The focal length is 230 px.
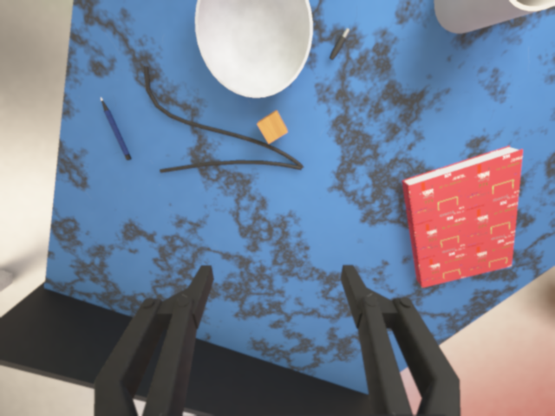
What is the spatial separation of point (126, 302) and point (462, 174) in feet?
2.404

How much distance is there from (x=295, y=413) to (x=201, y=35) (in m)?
0.799

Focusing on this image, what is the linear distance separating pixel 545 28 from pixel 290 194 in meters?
0.403

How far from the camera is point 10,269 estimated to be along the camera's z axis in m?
1.454

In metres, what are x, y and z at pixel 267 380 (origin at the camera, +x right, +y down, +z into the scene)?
(-0.026, 0.456, 0.612)

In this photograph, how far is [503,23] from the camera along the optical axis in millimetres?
298

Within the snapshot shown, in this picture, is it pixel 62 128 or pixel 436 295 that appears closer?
pixel 62 128

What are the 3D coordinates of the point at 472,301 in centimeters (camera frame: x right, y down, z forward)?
(44.7, 21.4, 53.1)

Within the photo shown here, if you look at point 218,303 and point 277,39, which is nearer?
point 277,39

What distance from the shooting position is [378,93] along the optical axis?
337 millimetres

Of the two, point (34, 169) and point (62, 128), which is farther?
point (34, 169)

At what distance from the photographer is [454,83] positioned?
0.330 metres

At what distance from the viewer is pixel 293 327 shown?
0.582m

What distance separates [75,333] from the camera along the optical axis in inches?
19.41

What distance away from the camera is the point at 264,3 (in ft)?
0.948

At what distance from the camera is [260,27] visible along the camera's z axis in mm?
300

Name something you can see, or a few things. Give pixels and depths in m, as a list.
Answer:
- bowl (254, 42): 0.308 m
- book (464, 216): 0.402 m
- plug (339, 44): 0.303 m
- pen (116, 131): 0.360 m
- cube (272, 126): 0.330 m

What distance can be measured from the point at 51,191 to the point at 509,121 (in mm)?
1751
